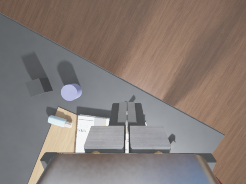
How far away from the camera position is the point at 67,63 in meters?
0.29

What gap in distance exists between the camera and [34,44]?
28.4 cm

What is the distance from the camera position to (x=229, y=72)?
3.902 ft

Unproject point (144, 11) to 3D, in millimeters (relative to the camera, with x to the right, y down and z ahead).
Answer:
(186, -698, 1137)

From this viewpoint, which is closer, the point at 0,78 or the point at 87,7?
the point at 0,78

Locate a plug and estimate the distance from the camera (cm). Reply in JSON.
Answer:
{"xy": [59, 121], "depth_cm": 29.1}

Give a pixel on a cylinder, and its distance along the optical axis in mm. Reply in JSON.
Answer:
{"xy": [71, 92], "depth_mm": 268}

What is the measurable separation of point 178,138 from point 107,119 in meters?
0.17

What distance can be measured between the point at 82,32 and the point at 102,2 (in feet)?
1.00

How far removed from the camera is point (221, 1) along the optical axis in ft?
3.65

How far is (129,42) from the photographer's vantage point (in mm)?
1175

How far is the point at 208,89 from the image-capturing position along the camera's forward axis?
121.5 centimetres

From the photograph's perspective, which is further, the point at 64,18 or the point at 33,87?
the point at 64,18

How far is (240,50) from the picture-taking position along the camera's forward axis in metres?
1.16

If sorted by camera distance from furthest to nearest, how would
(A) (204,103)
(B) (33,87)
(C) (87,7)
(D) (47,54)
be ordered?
(A) (204,103)
(C) (87,7)
(D) (47,54)
(B) (33,87)

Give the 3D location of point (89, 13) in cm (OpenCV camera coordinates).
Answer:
(-29.1, -68.6, 115.1)

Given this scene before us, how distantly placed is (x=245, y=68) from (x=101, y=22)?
1363mm

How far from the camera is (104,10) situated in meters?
1.14

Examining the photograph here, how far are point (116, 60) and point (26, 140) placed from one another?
0.99m
